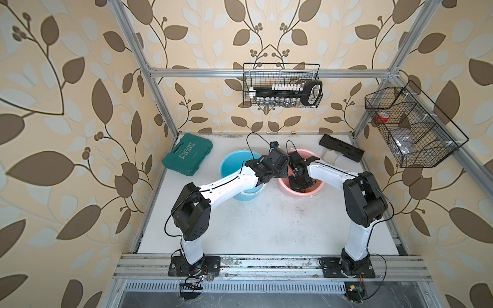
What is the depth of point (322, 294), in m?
0.698
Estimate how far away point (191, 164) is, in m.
1.027
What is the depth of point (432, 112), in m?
0.727
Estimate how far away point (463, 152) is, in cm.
59.9
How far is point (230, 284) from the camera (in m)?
0.718
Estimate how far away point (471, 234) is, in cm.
61.2
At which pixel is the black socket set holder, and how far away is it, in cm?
(307, 93), 84.6 cm
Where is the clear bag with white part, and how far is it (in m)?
(330, 156), 1.074 m
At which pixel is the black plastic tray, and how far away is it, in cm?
(355, 154), 109.3 cm
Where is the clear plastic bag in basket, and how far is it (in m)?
(405, 144), 0.736 m
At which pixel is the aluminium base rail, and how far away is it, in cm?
(130, 266), 76.6 cm
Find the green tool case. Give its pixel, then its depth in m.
(187, 156), 1.044 m
